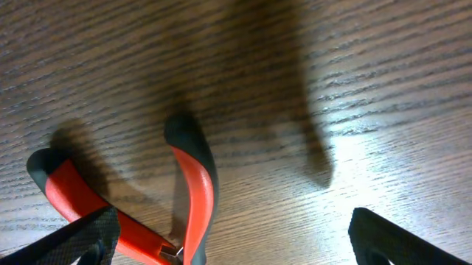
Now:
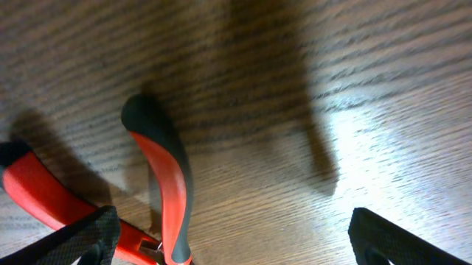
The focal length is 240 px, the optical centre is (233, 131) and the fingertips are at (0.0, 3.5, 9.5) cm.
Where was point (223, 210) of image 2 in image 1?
[241, 220]
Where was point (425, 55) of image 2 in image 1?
[435, 90]
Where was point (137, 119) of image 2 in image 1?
[178, 135]
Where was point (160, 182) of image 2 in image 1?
[190, 192]
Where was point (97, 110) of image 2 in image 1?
[136, 123]
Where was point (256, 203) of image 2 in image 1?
[272, 214]
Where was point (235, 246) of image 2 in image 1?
[247, 254]
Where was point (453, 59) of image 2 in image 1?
[460, 95]
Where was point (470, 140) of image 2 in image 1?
[469, 166]
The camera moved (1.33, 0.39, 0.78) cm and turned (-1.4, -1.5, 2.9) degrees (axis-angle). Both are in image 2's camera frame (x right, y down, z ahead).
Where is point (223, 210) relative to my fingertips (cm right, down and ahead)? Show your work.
Match in image 1: (241, 220)
Lens distortion: small
Corrected for the turn = (241, 220) rotated by (1.4, 1.5, -2.9) degrees = (252, 213)
Parallax in x = 252 − 223 = 29 px
Pixels from centre = 252 − 233 = 19 px
Depth = (focal length × move right − pixels from centre × move ahead) / parallax = (240 × 1.33 − 19 × 0.78) / 29 = (319.2 − 14.82) / 29 = 304.38 / 29 = 10.5 cm
Right of the camera = (x − centre x) × depth / focal length = (223 − 233) × 10.5 / 240 = -0.4 cm
Down from the camera = (y − centre y) × depth / focal length = (210 − 131) × 10.5 / 240 = 3.5 cm
From the fingertips = (right, down, depth) − fingertips = (-0.4, 3.5, 10.5) − (0.0, 3.5, 9.5) = (-0.4, 0.0, 1.0) cm
If I closed now, would that point be between the fingertips? maybe
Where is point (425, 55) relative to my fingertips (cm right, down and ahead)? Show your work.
Match in image 1: (435, 90)
Lens distortion: small
Corrected for the turn = (435, 90) rotated by (1.4, 1.5, -2.9) degrees = (444, 72)
Parallax in x = 444 − 425 = 19 px
Pixels from centre = 444 − 233 = 211 px
Depth = (focal length × move right − pixels from centre × move ahead) / parallax = (240 × 1.33 − 211 × 0.78) / 19 = (319.2 − 164.58) / 19 = 154.62 / 19 = 8.1 cm
Right of the camera = (x − centre x) × depth / focal length = (425 − 233) × 8.1 / 240 = 6.5 cm
Down from the camera = (y − centre y) × depth / focal length = (55 − 131) × 8.1 / 240 = -2.6 cm
From the fingertips = (right, down, depth) − fingertips = (6.5, -2.6, 8.1) − (0.0, 3.5, 9.5) = (6.5, -6.1, -1.4) cm
If I closed now, would that point be between the fingertips? no
